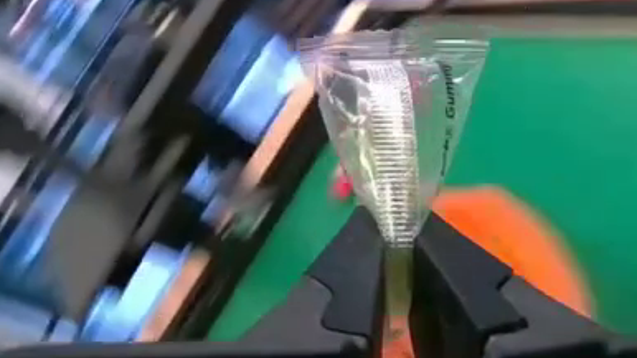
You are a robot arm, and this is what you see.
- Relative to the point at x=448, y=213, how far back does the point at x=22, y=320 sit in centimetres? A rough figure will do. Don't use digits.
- Two hundred ninety-nine centimetres.
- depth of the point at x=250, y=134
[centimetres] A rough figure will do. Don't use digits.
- One hundred centimetres.
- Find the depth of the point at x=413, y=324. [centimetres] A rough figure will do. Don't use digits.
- Nine centimetres.
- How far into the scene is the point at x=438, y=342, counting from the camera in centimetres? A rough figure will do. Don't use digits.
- Eight centimetres.
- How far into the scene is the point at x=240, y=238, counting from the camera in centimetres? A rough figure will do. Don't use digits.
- Sixty-nine centimetres.
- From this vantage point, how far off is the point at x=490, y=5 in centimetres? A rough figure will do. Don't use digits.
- Fifty-three centimetres.
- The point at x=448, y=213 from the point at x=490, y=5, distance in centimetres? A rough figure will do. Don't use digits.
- Thirty-five centimetres.
